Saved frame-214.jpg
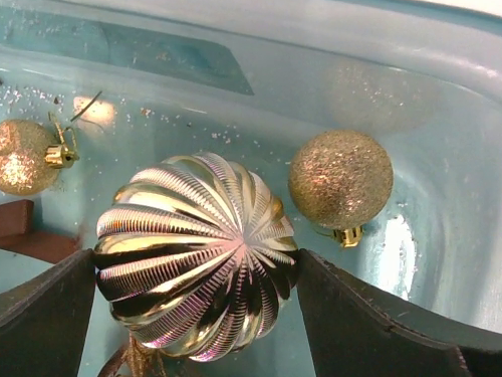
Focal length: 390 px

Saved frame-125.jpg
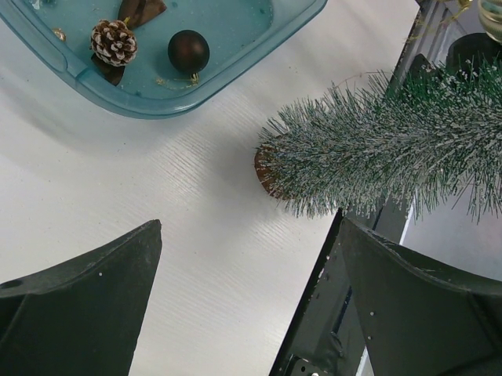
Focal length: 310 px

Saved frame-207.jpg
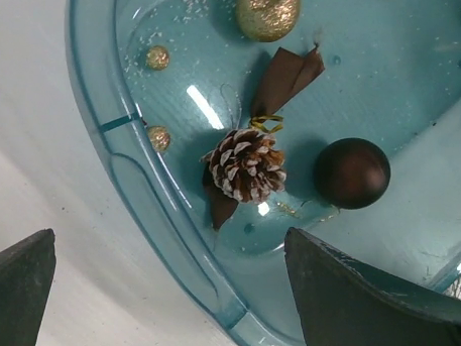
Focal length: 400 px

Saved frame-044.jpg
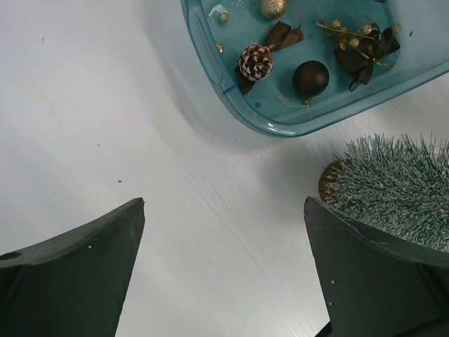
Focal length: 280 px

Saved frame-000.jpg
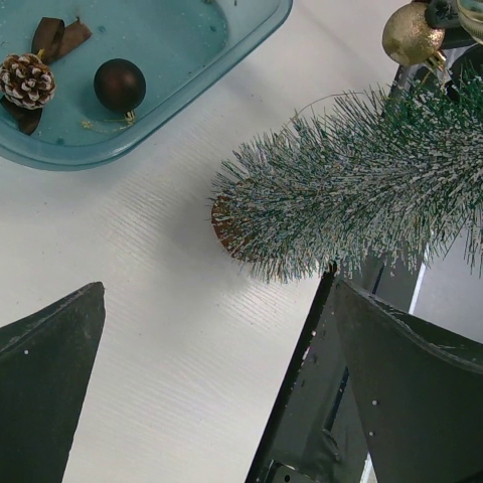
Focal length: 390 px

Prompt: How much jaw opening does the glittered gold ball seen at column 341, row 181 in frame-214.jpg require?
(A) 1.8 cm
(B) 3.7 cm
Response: B

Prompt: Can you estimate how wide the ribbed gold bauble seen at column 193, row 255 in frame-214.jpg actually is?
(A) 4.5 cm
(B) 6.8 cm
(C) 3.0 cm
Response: B

